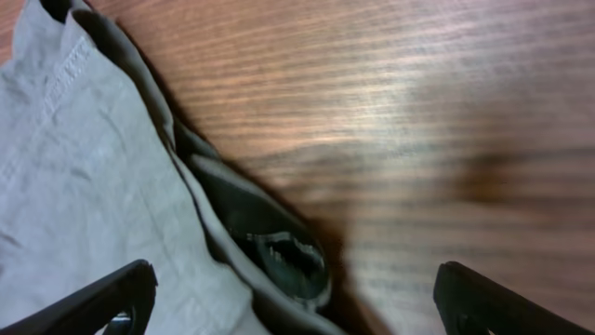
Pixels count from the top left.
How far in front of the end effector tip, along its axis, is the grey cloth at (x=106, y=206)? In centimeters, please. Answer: 10.5 centimeters.
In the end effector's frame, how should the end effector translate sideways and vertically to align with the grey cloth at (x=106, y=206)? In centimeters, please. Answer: 13.1 centimeters to the left, then 4.0 centimeters down.
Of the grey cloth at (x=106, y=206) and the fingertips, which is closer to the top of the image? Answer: The grey cloth at (x=106, y=206).
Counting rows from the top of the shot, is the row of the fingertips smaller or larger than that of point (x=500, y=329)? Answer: Smaller.
